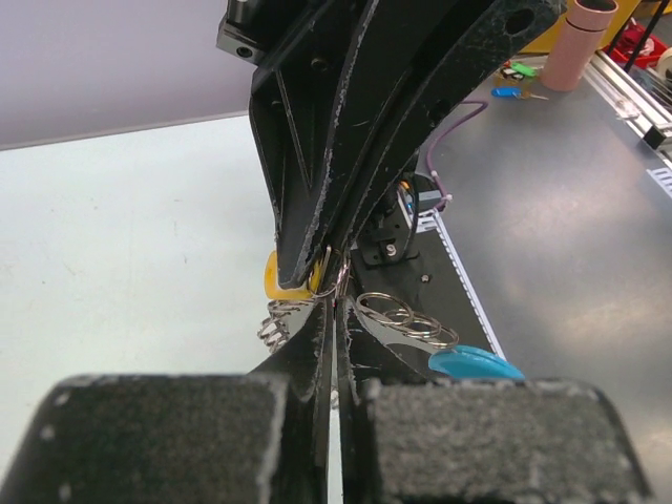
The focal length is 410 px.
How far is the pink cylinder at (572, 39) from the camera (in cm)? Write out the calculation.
Real span ≈ 6.2 cm
Endpoints: (560, 33), (595, 51)
Apparent span = √((595 − 560)² + (51 − 33)²) = 39 px
Depth = focal length × real span / apparent span = 410 × 6.2 / 39 = 65.2 cm
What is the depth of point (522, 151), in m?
0.628
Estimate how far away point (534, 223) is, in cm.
54.8
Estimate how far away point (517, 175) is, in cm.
59.9
